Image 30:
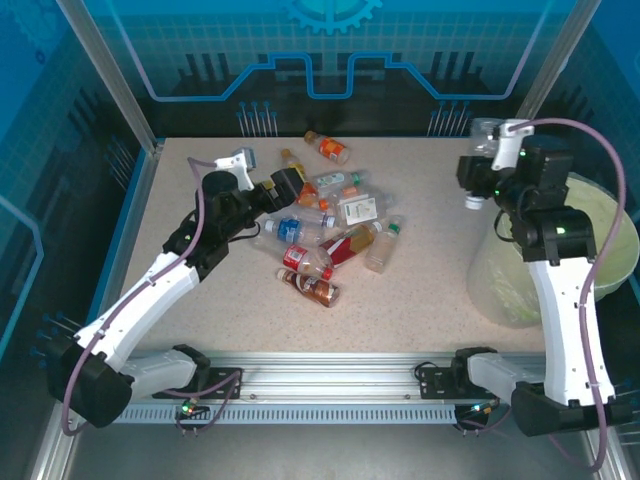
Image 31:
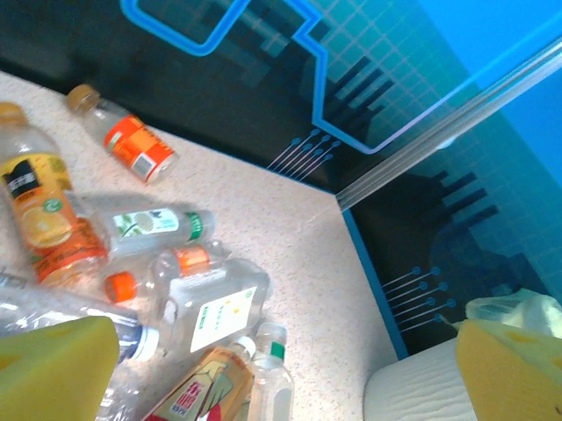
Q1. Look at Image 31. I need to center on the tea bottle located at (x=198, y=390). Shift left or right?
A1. left

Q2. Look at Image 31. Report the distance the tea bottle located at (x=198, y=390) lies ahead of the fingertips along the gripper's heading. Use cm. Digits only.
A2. 14.1

